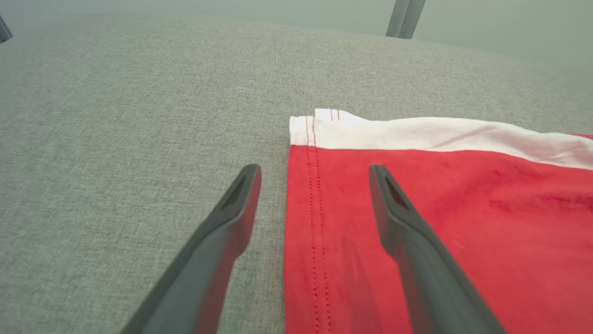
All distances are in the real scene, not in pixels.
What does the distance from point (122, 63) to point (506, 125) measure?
12.42 inches

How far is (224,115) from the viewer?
0.679 feet

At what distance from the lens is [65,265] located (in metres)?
0.135

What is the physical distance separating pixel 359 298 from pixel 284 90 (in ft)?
0.557

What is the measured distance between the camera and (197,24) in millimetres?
318

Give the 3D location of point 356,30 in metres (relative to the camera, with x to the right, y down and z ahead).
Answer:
(0.144, -0.324, 0.629)

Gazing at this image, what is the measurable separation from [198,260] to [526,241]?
6.62 inches

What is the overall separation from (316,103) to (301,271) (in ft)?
0.449

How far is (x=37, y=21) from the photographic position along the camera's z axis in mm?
648

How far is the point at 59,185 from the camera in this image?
0.534 feet

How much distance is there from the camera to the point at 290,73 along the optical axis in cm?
25.1

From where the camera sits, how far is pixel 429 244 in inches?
2.78

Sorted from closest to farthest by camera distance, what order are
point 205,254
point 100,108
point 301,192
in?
point 205,254
point 301,192
point 100,108

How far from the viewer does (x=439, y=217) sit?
0.150 metres

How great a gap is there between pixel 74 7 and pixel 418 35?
82.1cm

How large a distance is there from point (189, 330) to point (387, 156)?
0.143 metres

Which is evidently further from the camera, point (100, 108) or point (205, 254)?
point (100, 108)

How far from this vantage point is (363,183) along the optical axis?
16.0 cm

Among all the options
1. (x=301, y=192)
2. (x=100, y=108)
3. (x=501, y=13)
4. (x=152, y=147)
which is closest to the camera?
(x=301, y=192)

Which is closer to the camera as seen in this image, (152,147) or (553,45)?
(152,147)

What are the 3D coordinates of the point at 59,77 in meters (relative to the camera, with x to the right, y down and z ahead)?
(-0.204, -0.077, 0.233)

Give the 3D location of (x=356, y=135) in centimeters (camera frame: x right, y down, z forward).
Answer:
(4.0, -2.1, 17.7)
